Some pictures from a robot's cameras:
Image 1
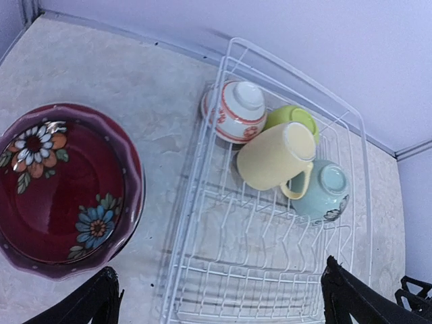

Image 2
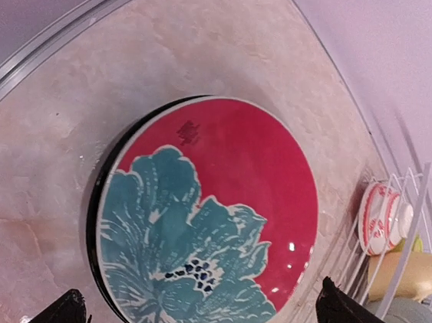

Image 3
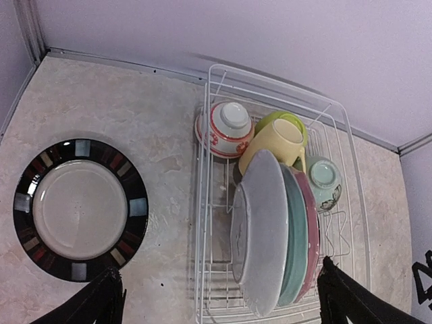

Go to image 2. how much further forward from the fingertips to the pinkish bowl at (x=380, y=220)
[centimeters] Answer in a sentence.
The approach-axis offset between the TCP and the pinkish bowl at (x=380, y=220) is 18.0 centimetres.

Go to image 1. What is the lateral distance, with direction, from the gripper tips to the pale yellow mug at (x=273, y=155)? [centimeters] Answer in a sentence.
The lateral shift required before the jaws line up with the pale yellow mug at (x=273, y=155) is 7.2 centimetres to the right.

